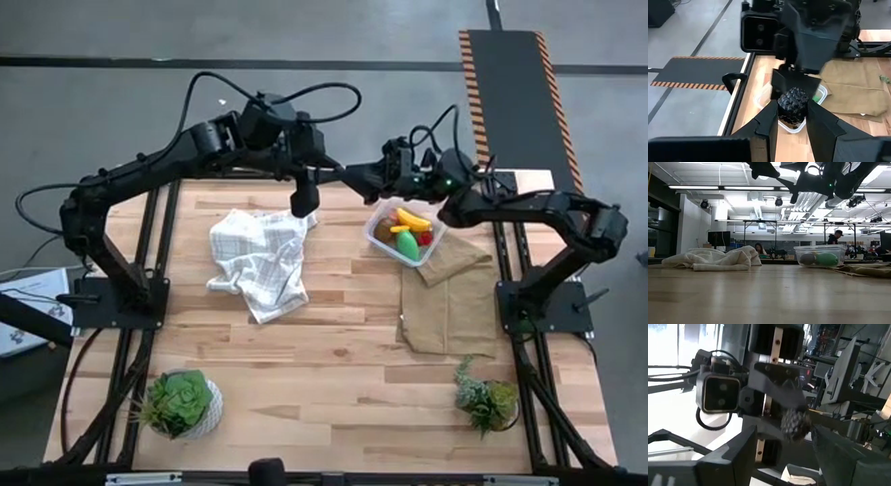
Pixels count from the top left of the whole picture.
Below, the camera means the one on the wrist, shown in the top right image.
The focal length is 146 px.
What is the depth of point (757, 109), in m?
0.487
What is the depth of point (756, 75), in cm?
57.7
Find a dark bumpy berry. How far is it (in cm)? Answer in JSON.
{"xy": [792, 104], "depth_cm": 10.2}
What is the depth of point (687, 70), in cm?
187.7
